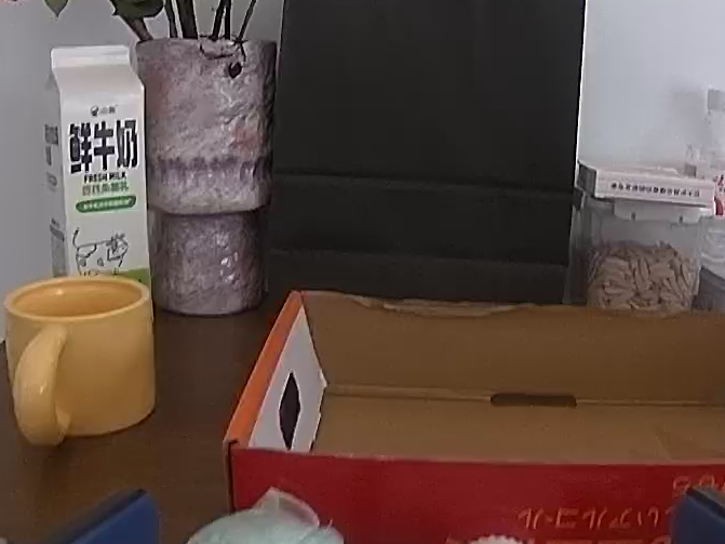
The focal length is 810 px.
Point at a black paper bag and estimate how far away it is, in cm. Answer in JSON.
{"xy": [424, 146], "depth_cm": 66.1}
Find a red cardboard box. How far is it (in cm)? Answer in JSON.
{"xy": [430, 429], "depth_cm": 49.7}
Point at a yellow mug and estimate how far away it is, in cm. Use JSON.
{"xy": [82, 371], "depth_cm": 44.1}
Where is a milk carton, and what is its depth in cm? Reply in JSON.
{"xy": [94, 131], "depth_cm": 59.3}
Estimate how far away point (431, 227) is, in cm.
67.7
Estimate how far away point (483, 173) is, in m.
0.664
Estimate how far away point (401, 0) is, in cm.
63.7
